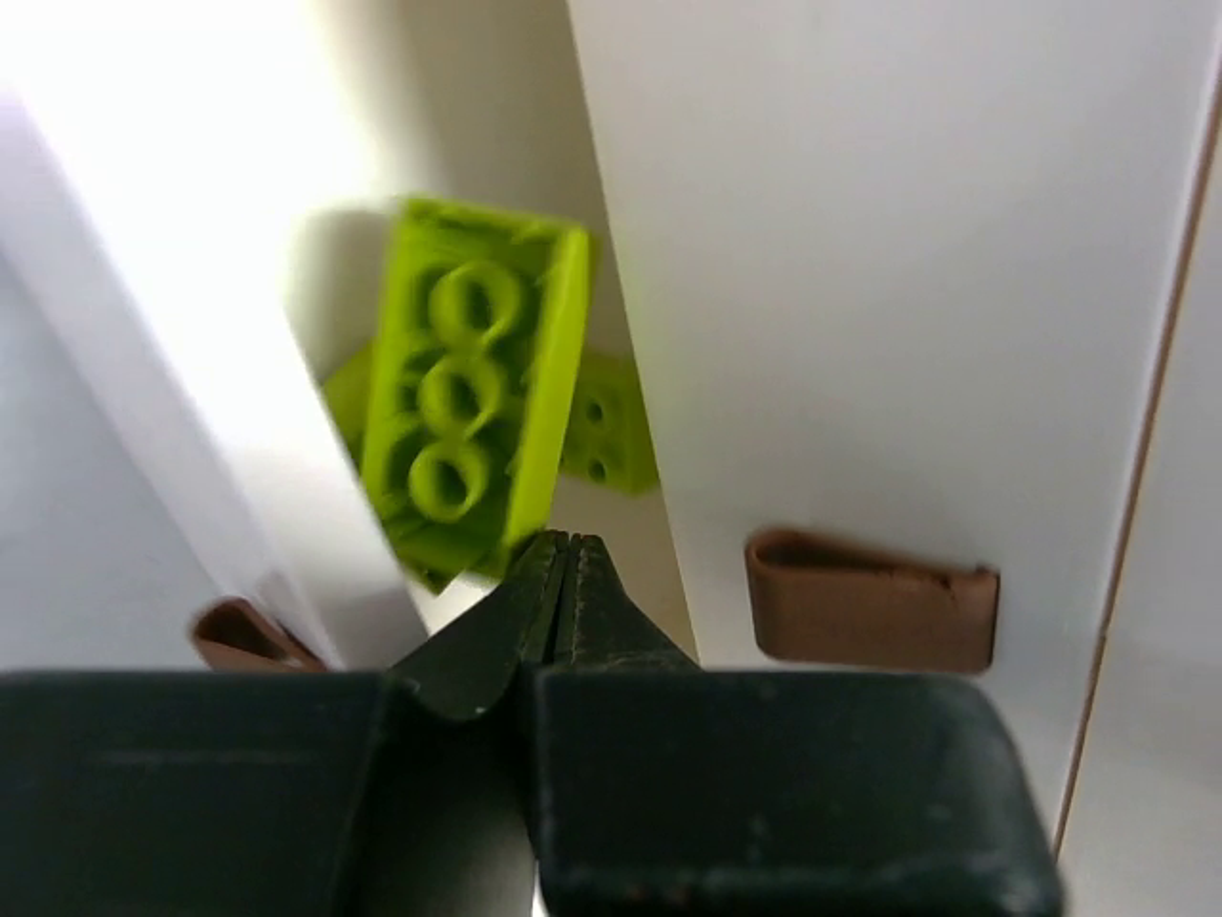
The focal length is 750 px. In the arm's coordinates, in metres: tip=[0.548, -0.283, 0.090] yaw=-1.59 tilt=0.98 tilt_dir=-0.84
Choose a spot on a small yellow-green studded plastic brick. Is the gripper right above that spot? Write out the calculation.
Small yellow-green studded plastic brick: at (485, 297)
Spot straight below the gripper: (569, 550)
Offset right in the picture ~ -0.011 m
Offset up in the picture ~ 0.050 m
Picture right, in the arm's axes = (cos(yaw), sin(yaw)) = (cos(-1.59), sin(-1.59)) = (-0.019, -1.000)
Picture up, in the arm's axes = (-sin(yaw), cos(yaw)) = (1.000, -0.019)
Move = offset right * picture right + offset up * picture up = -0.011 * (-0.019, -1.000) + 0.050 * (1.000, -0.019) = (0.050, 0.010) m
Goal = tip + move = (0.548, -0.283) + (0.050, 0.010) = (0.598, -0.273) m
Distance to move = sqrt(0.050**2 + 0.010**2) = 0.051 m
Lined up (within 0.02 m)? 0.051 >= 0.02, so no
